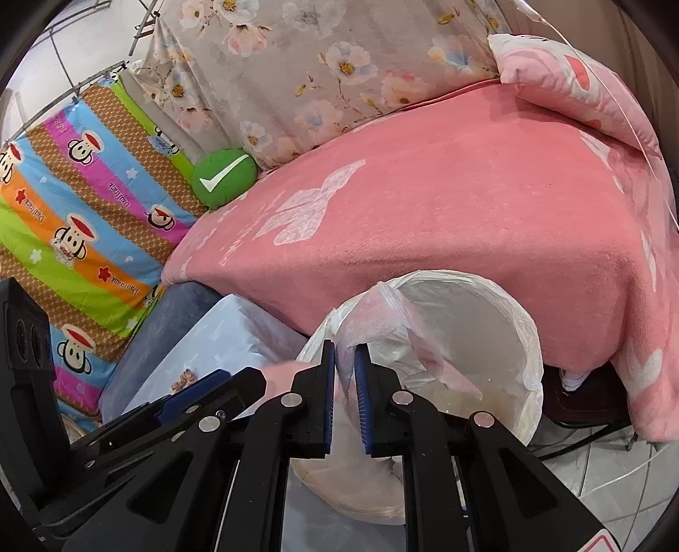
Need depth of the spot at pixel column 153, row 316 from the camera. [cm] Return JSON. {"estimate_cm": 89.8}
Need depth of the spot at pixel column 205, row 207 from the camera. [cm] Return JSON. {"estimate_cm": 122.9}
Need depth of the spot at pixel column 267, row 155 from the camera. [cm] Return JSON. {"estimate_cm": 110.7}
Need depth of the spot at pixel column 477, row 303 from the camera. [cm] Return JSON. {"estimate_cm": 24.4}
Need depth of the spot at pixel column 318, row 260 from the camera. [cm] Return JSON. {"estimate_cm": 39.0}
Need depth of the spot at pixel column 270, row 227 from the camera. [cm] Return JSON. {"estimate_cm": 56.2}
